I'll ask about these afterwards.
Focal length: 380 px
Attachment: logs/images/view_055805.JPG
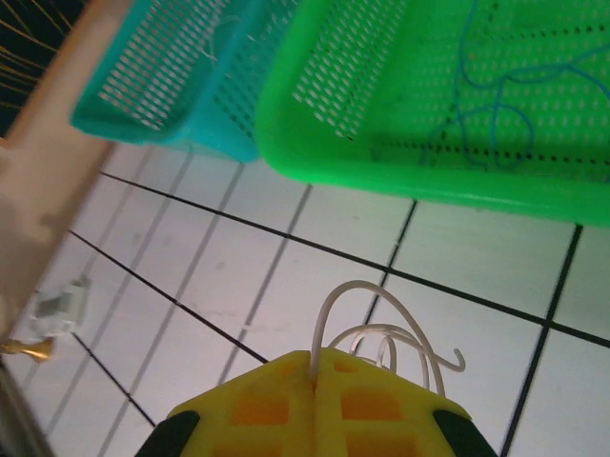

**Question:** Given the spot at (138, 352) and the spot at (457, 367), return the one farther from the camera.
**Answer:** The spot at (138, 352).

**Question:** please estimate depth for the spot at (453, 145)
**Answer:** 27.1 cm.

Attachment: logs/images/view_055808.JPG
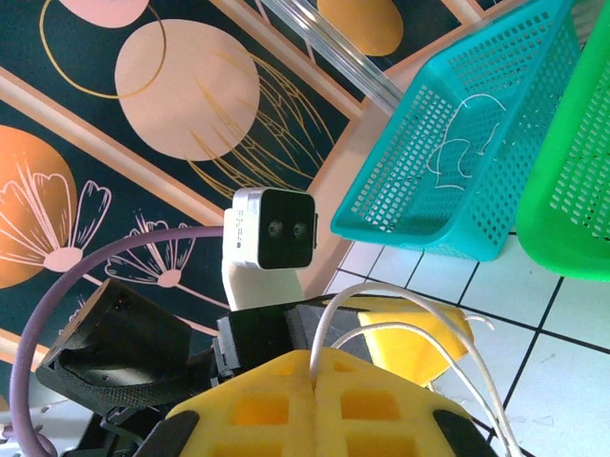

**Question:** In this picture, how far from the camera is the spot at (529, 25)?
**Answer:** 47.4 cm.

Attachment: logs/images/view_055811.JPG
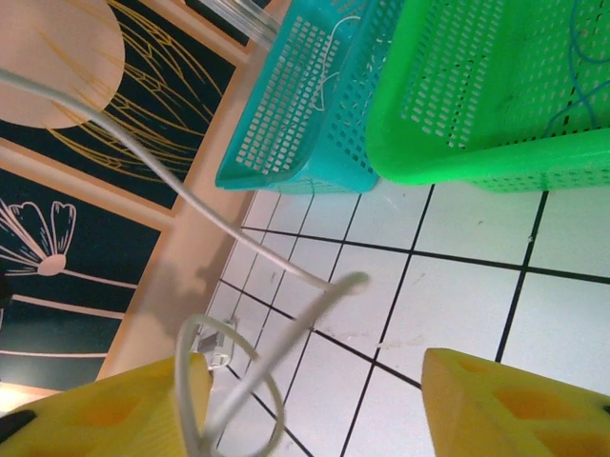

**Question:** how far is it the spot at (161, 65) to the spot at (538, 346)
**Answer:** 69.6 cm.

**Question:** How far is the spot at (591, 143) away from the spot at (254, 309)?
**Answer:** 44.0 cm.

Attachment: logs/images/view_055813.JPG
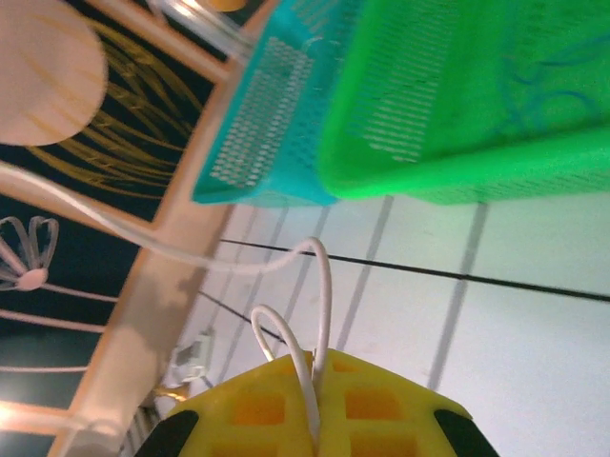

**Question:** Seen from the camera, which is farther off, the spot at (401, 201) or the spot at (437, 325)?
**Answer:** The spot at (401, 201).

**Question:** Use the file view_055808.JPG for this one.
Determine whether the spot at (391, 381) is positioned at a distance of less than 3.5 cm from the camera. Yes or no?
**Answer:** No.

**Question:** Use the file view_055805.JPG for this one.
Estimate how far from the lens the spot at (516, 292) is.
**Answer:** 21.8 cm.

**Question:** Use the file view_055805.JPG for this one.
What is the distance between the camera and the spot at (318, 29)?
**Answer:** 26.7 cm.

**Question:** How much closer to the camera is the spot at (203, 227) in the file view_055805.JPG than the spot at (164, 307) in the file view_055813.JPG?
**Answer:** 32.2 cm.

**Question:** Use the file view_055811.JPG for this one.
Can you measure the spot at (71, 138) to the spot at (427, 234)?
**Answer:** 58.0 cm.

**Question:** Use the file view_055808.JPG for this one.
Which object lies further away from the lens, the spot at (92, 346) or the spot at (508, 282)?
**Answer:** The spot at (508, 282).

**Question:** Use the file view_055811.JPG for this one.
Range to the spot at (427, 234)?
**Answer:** 32.6 cm.

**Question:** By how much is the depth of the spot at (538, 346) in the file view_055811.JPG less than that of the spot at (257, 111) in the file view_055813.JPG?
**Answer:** 36.8 cm.

